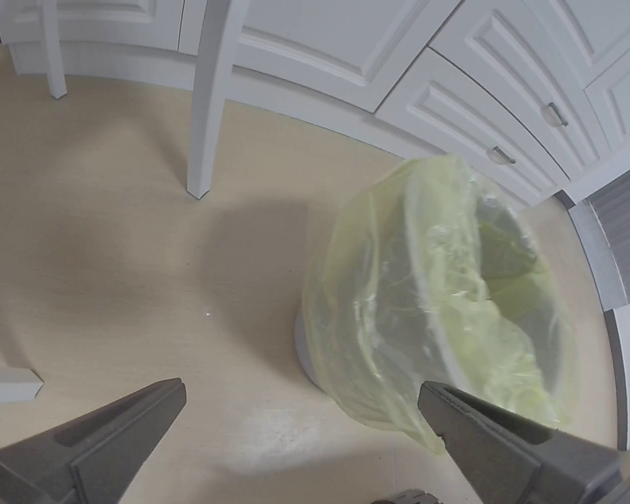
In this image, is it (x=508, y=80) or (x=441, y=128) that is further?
(x=441, y=128)

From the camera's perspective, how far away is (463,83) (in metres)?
0.429

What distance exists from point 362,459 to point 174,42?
716 mm

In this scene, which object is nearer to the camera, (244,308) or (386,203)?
(386,203)

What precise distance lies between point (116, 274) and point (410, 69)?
0.583 meters

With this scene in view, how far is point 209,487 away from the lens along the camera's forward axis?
21.1cm

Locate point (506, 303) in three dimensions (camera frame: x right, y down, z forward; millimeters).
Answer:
(208, 54, 241)

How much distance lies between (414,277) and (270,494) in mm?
314

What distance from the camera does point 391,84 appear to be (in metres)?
0.449

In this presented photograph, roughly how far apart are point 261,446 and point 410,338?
10.09 inches

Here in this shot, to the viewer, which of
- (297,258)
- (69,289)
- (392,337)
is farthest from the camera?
(297,258)

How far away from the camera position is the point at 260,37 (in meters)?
0.354

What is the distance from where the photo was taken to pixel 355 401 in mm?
158

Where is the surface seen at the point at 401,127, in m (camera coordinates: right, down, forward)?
(0.199, -0.285, 0.546)

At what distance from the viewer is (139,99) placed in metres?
0.377

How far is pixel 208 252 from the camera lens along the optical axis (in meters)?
0.329

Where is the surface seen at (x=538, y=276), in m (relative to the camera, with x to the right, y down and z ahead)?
(0.243, 0.026, 0.230)

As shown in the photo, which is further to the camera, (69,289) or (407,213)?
(69,289)

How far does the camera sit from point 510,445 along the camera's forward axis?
0.044 metres

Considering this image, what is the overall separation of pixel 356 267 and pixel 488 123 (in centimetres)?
62.4

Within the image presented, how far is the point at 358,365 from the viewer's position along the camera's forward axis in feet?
0.459

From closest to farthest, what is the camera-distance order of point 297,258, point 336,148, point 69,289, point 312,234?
1. point 69,289
2. point 297,258
3. point 312,234
4. point 336,148

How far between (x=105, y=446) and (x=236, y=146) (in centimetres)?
45.8
